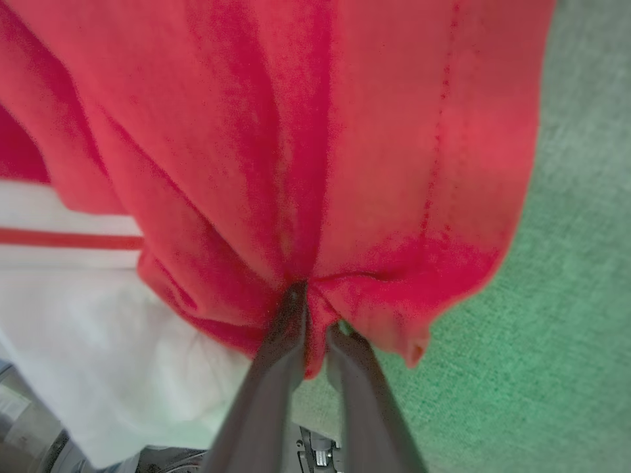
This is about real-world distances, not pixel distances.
range pixel (481, 341) to pixel (608, 319)	0.030 meters
pixel (537, 381) depth from viewpoint	0.089 meters
sensor-to-pixel (584, 416) distance	0.087 meters
range to pixel (549, 234)	0.077 meters
pixel (596, 180) distance from lens	0.071 meters
depth of pixel (481, 341)	0.091 meters
